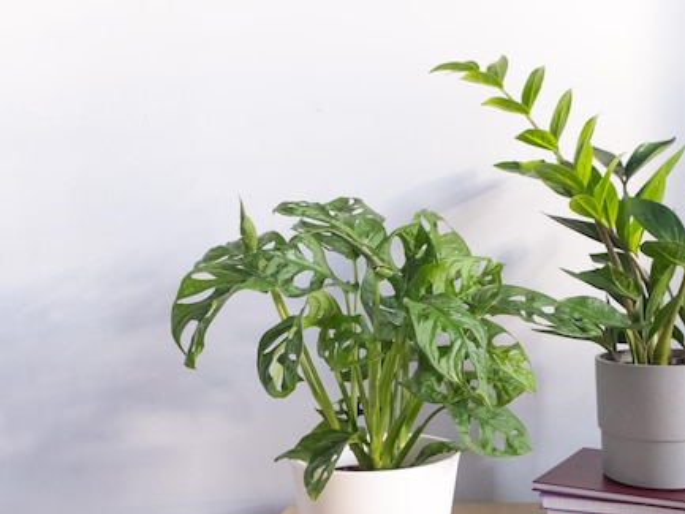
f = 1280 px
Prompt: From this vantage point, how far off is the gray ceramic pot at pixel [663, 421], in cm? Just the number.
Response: 121.9

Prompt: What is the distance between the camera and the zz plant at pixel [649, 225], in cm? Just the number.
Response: 118.0

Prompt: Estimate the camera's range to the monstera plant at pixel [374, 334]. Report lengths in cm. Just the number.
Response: 105.8

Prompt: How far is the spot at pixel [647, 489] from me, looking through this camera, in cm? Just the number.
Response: 123.2

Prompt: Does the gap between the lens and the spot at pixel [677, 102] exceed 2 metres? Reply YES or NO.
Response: NO

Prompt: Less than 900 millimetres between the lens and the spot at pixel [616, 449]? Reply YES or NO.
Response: NO

